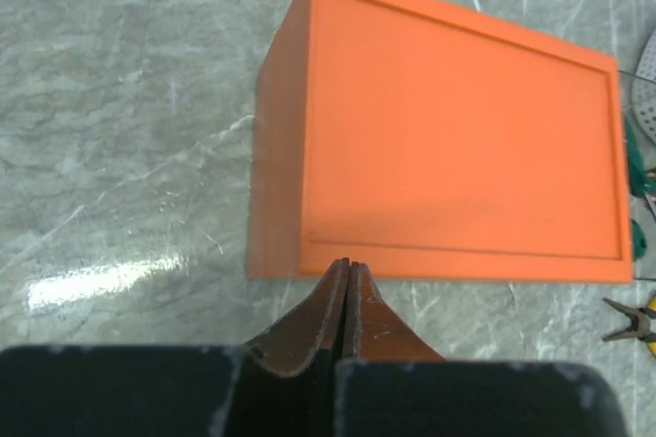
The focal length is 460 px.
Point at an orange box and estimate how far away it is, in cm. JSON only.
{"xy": [439, 140], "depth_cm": 25.4}
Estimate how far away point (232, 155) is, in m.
0.35
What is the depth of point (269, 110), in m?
0.31
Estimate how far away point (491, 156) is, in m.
0.27
